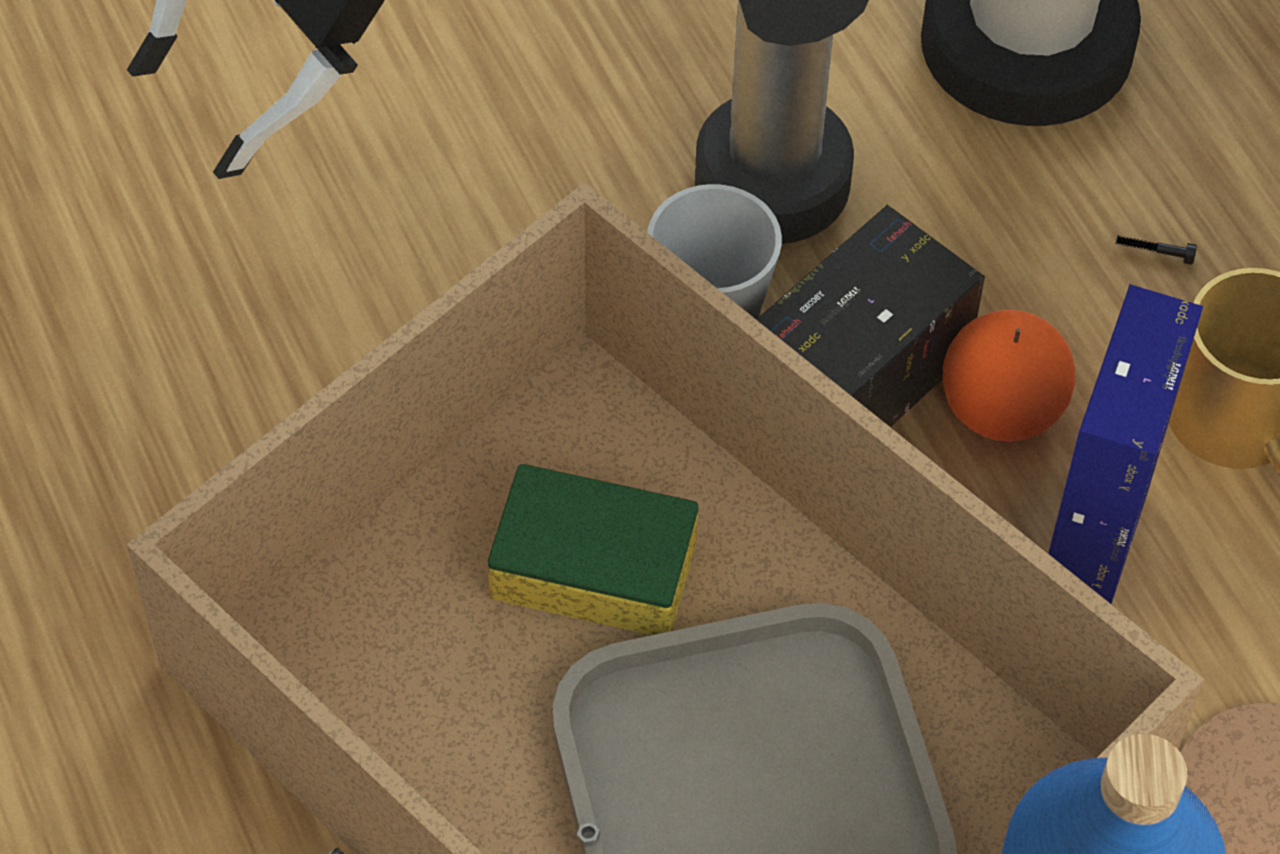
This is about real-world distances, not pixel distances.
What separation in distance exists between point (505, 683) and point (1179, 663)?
1.104 ft

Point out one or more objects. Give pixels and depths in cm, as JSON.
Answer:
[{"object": "bolt", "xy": [1161, 248], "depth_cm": 160.1}, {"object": "sponge", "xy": [593, 550], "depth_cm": 145.7}]

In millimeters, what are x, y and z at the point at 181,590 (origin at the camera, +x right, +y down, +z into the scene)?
(-211, 75, 1351)

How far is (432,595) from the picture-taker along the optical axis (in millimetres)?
1485

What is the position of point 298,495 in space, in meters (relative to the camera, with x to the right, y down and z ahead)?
(-0.168, 0.034, 1.442)

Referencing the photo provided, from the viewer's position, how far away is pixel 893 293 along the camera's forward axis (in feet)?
4.935

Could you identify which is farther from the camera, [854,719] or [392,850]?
[854,719]

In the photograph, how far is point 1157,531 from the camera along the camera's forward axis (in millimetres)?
1513

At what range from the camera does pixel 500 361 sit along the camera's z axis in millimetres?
1516

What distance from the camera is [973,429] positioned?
1522 millimetres

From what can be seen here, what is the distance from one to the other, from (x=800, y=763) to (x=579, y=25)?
488mm

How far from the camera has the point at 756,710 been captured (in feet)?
4.752

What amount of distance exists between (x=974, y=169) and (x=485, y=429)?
1.053 ft

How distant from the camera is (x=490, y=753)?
143.8cm

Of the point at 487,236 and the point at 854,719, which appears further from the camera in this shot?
the point at 487,236

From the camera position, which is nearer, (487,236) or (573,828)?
(573,828)

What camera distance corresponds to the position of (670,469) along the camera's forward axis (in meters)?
1.527

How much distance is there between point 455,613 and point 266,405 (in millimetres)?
164
